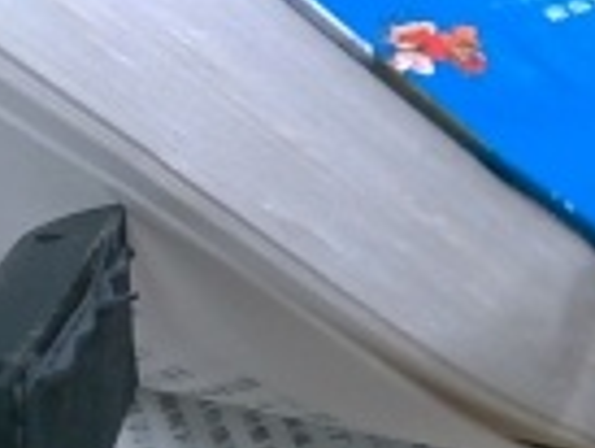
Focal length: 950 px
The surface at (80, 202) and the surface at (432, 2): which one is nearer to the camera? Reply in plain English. The surface at (80, 202) and the surface at (432, 2) differ in depth, and the closer of them is the surface at (80, 202).
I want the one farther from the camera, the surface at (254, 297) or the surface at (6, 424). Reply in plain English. Between the surface at (254, 297) and the surface at (6, 424), the object deeper in the scene is the surface at (254, 297).
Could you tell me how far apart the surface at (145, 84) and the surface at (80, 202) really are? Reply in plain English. The Euclidean distance from the surface at (145, 84) to the surface at (80, 202) measures 1.9 cm.
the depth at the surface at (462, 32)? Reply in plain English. From the lens, the surface at (462, 32) is about 21.5 cm away.
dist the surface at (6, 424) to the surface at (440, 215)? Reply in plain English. The segment joining the surface at (6, 424) and the surface at (440, 215) has a length of 8.1 cm.
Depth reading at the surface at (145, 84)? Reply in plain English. From the lens, the surface at (145, 84) is about 12.2 cm away.
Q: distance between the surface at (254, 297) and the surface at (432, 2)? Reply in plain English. Taking depth into account, the surface at (254, 297) and the surface at (432, 2) are 11.7 cm apart.
